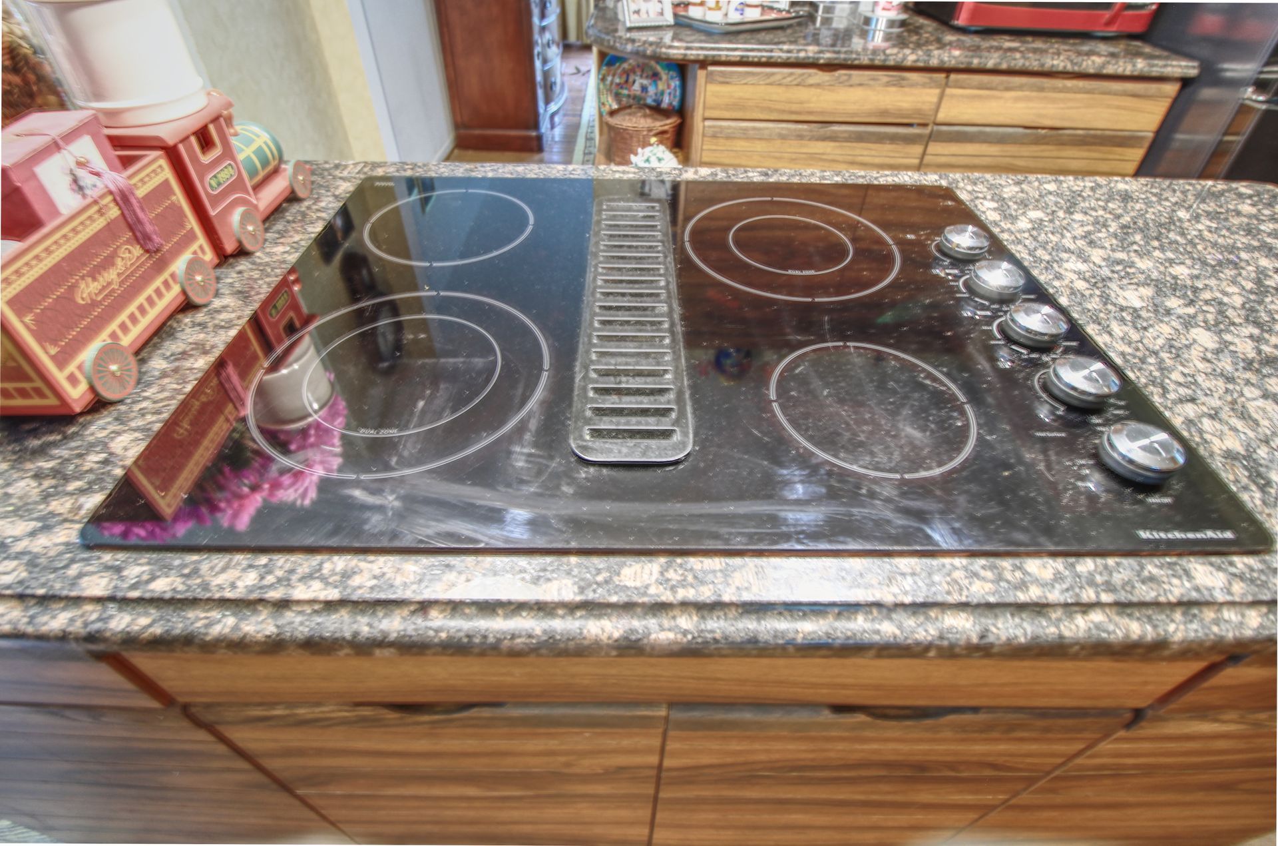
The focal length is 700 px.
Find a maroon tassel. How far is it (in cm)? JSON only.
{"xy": [120, 196], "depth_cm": 55.7}
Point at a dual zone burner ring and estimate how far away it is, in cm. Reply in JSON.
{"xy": [422, 426], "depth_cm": 52.9}
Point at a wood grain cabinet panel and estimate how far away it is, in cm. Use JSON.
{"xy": [672, 683], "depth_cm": 49.5}
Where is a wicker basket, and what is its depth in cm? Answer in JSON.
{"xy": [639, 130], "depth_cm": 177.3}
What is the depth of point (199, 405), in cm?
53.9
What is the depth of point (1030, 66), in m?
1.62
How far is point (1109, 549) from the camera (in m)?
0.46
